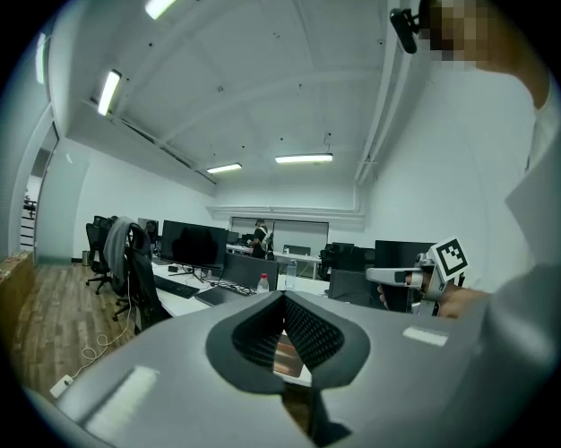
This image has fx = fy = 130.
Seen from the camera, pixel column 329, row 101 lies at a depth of 1.73 m.
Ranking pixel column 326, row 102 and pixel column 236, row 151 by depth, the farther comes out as pixel column 236, row 151.
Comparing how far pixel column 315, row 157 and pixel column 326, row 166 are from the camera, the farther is pixel column 326, row 166.
